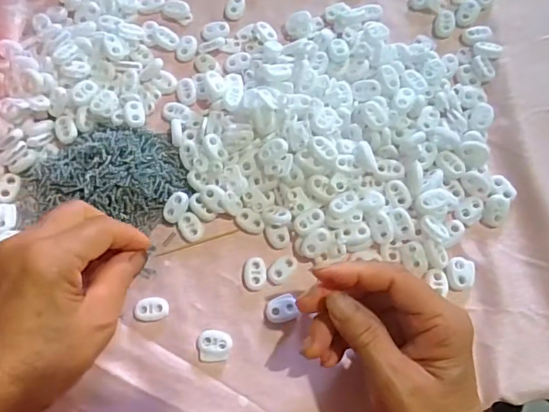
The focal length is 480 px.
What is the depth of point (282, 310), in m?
0.319
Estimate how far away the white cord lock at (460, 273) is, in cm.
32.8
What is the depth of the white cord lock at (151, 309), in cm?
32.5
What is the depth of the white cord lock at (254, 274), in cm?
33.2
